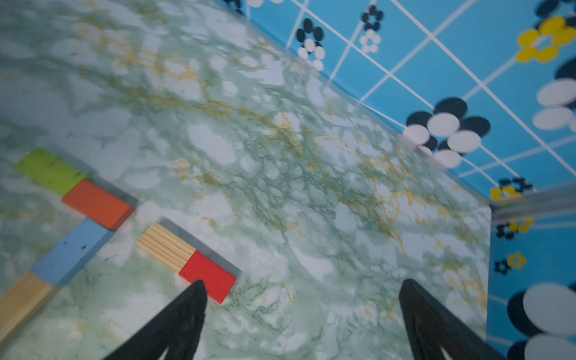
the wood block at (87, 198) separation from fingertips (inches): 11.0
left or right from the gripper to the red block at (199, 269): left
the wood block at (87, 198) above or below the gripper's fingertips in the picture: above
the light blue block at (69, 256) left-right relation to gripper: left
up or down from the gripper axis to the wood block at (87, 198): down
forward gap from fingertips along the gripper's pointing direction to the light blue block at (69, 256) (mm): 88
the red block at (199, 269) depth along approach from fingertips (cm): 10.6
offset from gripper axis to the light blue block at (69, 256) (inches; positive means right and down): -9.5, 3.0
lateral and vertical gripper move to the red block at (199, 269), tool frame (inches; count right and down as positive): -4.8, 4.5
